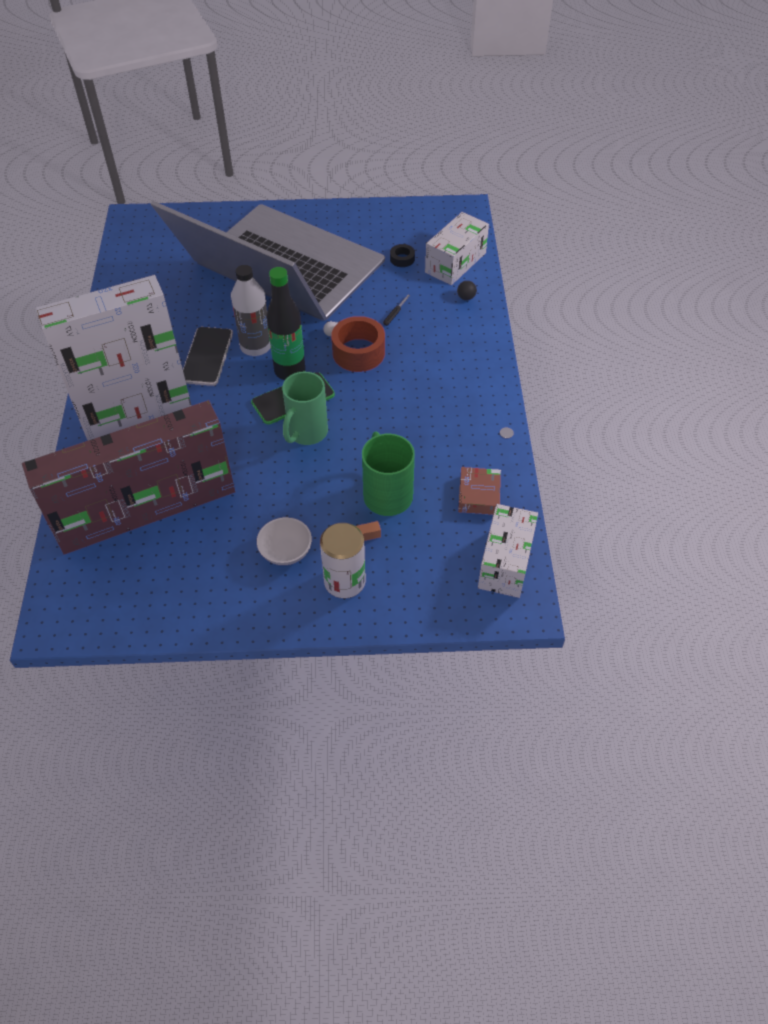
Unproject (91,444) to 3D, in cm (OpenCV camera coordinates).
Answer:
(-44.8, -10.3, 141.0)

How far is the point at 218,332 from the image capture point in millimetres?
1802

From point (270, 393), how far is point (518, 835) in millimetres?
1010

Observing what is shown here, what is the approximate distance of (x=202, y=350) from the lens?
5.817ft

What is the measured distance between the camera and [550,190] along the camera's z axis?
311.8 centimetres

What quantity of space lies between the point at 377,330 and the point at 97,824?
1143 millimetres

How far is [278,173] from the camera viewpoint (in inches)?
125.17

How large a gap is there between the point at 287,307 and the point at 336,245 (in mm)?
405

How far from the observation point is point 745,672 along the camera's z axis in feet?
6.799

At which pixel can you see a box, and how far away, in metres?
(456,248), 1.846 metres

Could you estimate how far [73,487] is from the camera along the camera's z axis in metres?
1.401

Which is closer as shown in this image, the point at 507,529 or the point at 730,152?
the point at 507,529

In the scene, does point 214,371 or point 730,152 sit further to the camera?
point 730,152

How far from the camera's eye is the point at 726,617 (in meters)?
2.155

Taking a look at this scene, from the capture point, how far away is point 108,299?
1459mm

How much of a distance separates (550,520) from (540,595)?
0.881 m

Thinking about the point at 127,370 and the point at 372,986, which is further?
the point at 372,986

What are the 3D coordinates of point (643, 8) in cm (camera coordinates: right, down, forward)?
(108.4, -210.3, 384.8)
